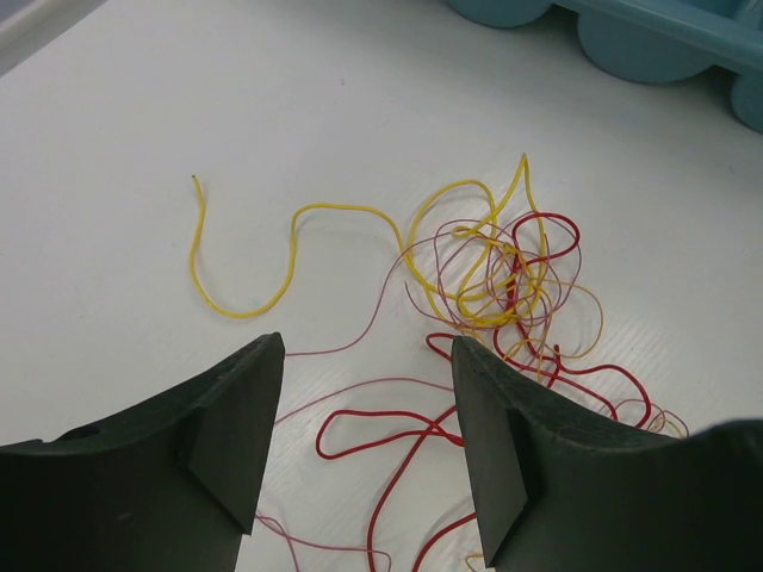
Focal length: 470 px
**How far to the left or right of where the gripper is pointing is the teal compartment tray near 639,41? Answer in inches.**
7 inches right

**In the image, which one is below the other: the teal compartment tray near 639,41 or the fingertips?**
the fingertips

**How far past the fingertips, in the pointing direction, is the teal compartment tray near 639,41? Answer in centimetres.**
26 centimetres

